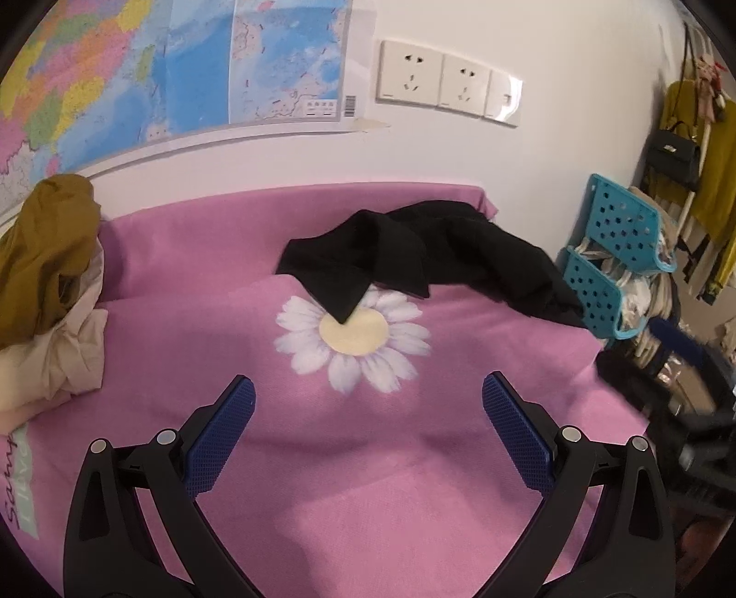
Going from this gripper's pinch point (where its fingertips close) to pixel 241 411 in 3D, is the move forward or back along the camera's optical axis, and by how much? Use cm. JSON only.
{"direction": "back", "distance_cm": 3.8}

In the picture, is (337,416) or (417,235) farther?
(417,235)

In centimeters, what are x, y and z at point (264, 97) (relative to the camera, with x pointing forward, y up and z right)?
(25.4, 23.3, -12.0)

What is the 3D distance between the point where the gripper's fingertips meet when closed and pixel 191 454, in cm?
8.7

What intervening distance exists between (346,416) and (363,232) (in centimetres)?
22.5

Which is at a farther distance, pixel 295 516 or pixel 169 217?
pixel 169 217

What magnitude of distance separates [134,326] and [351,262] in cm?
26.2

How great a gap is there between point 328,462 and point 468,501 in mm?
106

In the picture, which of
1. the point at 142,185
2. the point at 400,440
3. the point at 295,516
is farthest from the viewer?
the point at 142,185

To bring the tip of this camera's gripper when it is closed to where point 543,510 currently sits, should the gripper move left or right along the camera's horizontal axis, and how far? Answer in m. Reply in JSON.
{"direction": "right", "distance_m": 0.038}

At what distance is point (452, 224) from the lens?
0.33m

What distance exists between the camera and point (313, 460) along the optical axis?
0.573 feet

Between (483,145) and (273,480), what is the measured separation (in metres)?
0.51

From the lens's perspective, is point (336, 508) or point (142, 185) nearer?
point (336, 508)

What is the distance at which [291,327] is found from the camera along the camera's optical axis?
0.865 ft

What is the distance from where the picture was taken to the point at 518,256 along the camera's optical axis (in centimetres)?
29.7

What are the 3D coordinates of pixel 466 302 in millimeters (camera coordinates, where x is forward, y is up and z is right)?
(313, -4, 111)

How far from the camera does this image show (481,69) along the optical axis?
0.971 feet

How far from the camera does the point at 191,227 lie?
0.30 meters

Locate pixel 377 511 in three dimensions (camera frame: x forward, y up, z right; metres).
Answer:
(0.151, -0.141, 0.006)

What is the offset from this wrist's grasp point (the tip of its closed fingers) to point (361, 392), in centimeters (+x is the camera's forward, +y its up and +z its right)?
(9.2, -4.1, -0.6)

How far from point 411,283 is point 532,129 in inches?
15.60

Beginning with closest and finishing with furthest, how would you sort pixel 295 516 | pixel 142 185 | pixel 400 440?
pixel 295 516
pixel 400 440
pixel 142 185

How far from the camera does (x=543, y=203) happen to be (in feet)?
1.71

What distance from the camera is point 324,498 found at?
0.506 feet

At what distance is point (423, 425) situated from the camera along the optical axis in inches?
8.06

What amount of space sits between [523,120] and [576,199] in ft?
1.04
